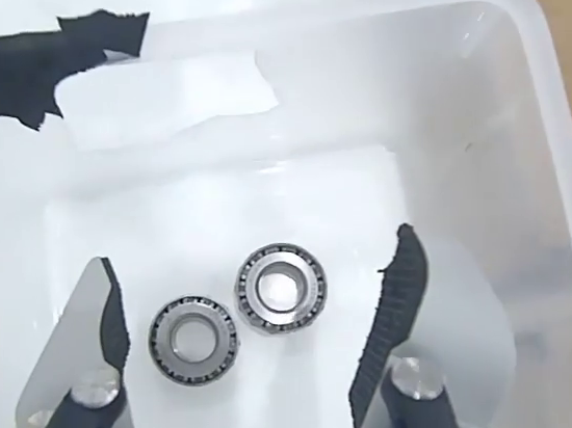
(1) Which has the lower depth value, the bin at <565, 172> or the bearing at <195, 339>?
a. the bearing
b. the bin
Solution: b
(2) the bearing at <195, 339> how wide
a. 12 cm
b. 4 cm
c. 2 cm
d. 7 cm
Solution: b
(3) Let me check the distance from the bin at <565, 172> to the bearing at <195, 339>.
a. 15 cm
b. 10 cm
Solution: a
